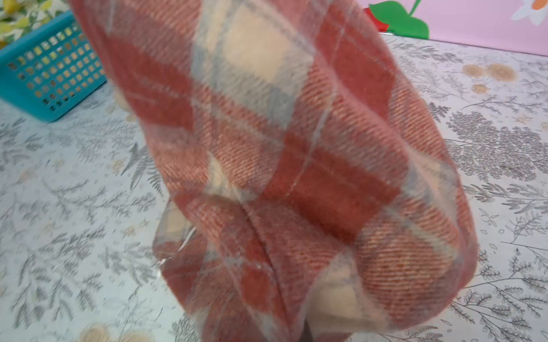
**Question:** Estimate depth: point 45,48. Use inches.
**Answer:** Approximately 13.7 in.

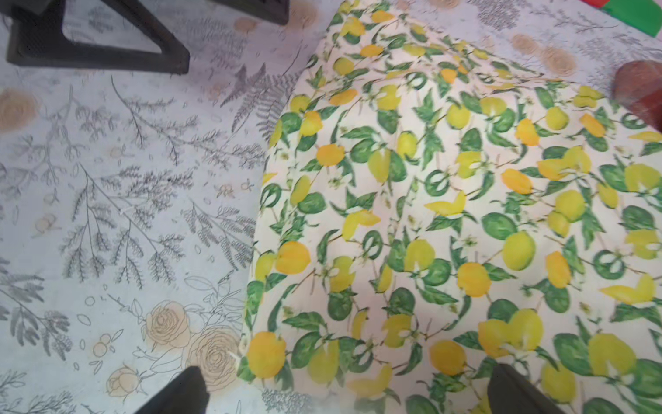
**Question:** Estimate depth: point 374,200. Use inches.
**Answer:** Approximately 8.3 in.

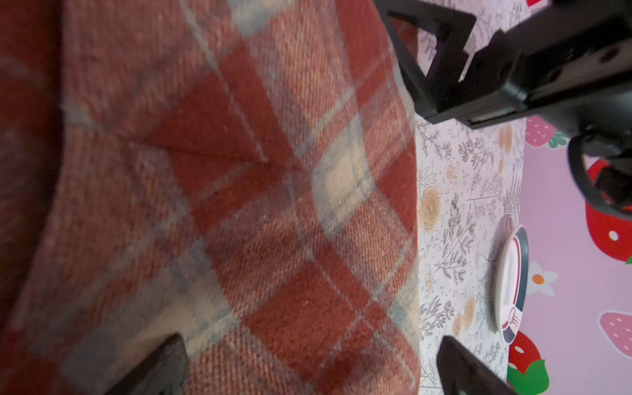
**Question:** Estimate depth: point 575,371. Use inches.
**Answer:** Approximately 18.8 in.

